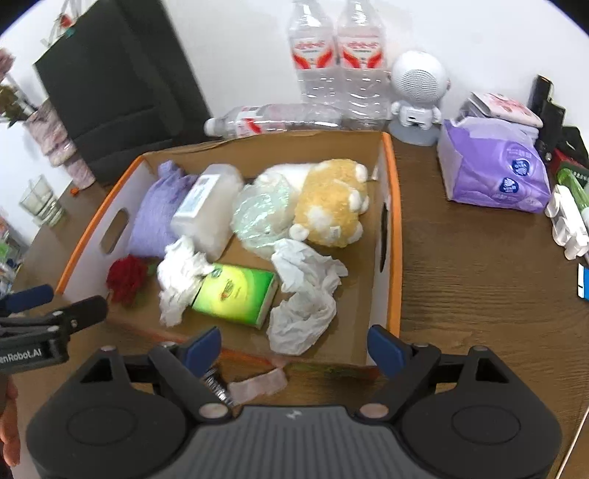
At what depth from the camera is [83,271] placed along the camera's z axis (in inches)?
9.48

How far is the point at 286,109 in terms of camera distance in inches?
12.75

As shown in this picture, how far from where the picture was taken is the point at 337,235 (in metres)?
0.208

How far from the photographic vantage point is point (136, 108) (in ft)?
0.970

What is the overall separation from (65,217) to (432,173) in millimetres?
682

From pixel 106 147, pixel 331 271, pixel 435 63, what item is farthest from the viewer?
pixel 106 147

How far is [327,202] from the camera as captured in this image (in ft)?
0.680

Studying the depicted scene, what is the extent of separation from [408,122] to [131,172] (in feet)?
1.282

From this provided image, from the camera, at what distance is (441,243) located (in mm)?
241

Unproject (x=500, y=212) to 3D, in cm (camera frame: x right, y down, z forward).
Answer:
(23.8, -6.2, 24.5)

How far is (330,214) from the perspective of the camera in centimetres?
20.5

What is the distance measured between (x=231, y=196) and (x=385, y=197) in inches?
5.75

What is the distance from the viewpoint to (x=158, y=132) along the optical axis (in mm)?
331

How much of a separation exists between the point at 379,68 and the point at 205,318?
35.3 centimetres

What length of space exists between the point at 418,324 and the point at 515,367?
10.4cm

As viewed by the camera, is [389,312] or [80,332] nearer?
[389,312]

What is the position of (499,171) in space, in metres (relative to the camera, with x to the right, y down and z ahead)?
(0.218, -0.100, 0.216)

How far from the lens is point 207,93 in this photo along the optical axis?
0.387 meters

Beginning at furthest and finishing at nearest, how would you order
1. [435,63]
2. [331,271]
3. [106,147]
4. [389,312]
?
1. [106,147]
2. [435,63]
3. [331,271]
4. [389,312]

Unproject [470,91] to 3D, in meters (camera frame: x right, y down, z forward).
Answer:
(0.271, -0.266, 0.289)

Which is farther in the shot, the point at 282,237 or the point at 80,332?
the point at 80,332

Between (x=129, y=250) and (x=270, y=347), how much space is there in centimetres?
20.5

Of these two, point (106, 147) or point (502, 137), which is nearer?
point (502, 137)
